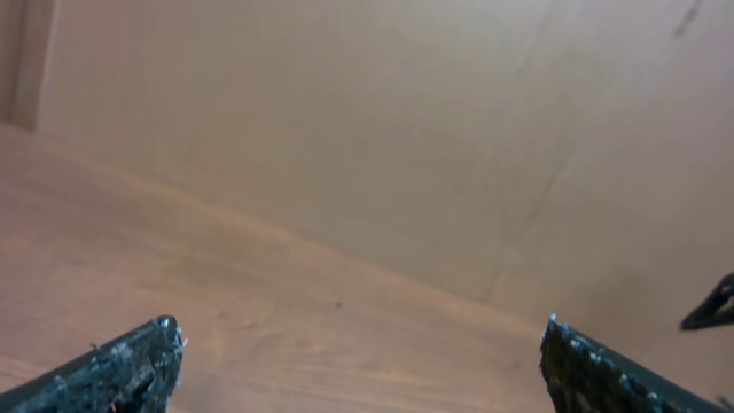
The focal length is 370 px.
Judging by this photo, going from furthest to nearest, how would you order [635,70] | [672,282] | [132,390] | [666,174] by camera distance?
[672,282]
[666,174]
[635,70]
[132,390]

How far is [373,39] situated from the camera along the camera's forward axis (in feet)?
1.830

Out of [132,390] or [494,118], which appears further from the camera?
[494,118]

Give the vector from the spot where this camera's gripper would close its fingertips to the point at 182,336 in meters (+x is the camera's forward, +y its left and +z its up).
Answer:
(0.248, 0.171, -0.087)

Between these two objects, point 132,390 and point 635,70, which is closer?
point 132,390

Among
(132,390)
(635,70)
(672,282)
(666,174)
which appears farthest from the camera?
(672,282)

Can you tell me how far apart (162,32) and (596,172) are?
0.723m

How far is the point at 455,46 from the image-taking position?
1.834 feet

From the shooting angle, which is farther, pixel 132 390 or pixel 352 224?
pixel 352 224

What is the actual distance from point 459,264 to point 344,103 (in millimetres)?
339

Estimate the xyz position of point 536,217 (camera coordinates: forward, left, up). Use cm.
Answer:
(63.5, -28.7, -1.8)

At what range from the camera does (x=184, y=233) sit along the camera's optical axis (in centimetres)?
49.9

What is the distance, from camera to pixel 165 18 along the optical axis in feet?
1.818

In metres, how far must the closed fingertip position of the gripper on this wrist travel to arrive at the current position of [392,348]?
0.379

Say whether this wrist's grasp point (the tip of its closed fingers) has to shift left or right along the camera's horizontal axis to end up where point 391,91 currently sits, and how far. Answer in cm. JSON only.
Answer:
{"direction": "right", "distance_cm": 3.7}

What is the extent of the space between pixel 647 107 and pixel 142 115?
802 mm

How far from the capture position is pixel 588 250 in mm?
652

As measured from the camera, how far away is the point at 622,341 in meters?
0.703

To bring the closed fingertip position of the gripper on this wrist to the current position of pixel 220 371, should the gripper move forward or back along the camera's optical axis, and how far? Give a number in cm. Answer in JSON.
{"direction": "forward", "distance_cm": 23.0}

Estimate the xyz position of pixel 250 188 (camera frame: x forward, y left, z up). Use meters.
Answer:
(0.626, 0.198, 0.031)

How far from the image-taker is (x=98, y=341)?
1.002 feet

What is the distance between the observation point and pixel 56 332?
299 mm

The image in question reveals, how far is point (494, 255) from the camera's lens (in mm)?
656

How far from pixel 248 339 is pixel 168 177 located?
0.377 meters

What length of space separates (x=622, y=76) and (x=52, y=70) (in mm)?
886

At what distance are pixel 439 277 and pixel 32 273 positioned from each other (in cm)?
55.1

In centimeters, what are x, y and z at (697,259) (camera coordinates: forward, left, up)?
(65.3, -58.4, -9.4)
